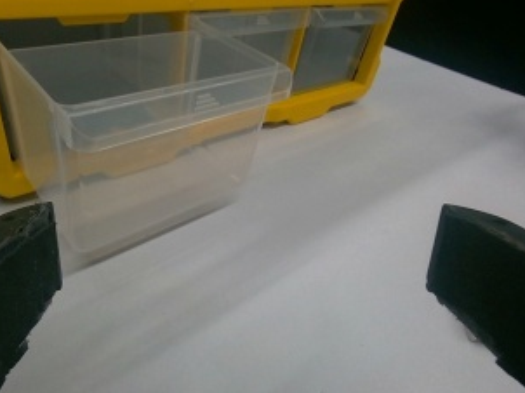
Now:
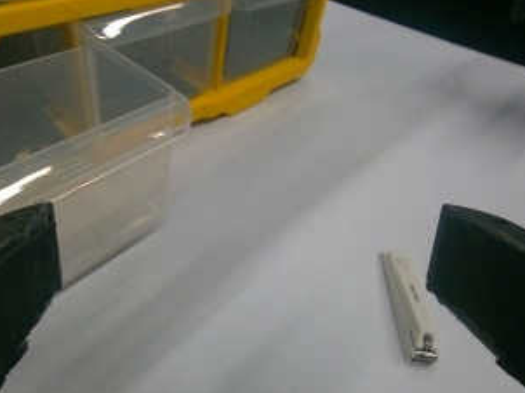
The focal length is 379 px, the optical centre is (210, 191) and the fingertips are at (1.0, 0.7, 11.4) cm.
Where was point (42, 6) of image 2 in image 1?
out of view
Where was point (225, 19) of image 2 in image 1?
[301, 33]
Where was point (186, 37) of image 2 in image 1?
[267, 44]
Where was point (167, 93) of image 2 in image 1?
[270, 64]
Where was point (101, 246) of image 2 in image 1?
[182, 209]
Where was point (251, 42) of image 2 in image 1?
[316, 62]
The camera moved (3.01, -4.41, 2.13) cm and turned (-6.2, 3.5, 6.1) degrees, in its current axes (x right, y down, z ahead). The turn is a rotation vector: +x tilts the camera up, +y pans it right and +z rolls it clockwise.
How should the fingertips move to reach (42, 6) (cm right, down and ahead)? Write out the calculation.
Same point in image 1: out of view, so can't triangulate
Depth ~ 18.5 cm
Right of the camera ~ -8.3 cm
Down from the camera ~ -9.2 cm
Offset = (right, down, depth) - fingertips = (-8.3, -9.2, 18.5) - (1.0, 0.7, 11.4) = (-9.3, -9.9, 7.1) cm
Between the fingers? no
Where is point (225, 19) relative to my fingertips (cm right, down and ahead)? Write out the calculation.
Same point in image 1: (301, 33)
Lens distortion: small
Without the rotation = (301, 33) rotated by (6.2, -3.5, -6.1) degrees = (261, -23)
Shift in y = -23 - 19 = -42 px
Pixels from centre = -23 - 191 = -214 px
Depth = (focal length * move down - pixels from centre * move ahead) / shift = (379 * (-4.41) - (-214) * 2.13) / (-42) = (-1671.39 - (-455.82)) / (-42) = -1215.57 / (-42) = 28.9 cm
Right of the camera = (x - centre x) * depth / focal length = (225 - 210) * 28.9 / 379 = 1.1 cm
Down from the camera = (y - centre y) * depth / focal length = (19 - 191) * 28.9 / 379 = -13.1 cm
Offset = (right, down, depth) - fingertips = (1.1, -13.1, 28.9) - (1.0, 0.7, 11.4) = (0.1, -13.8, 17.5) cm
Between the fingers? no
